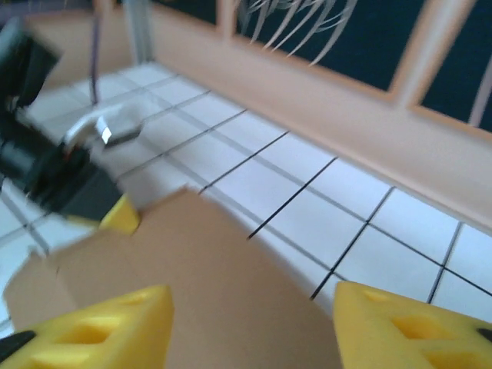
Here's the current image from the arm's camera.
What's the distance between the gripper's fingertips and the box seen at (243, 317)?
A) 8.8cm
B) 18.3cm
B
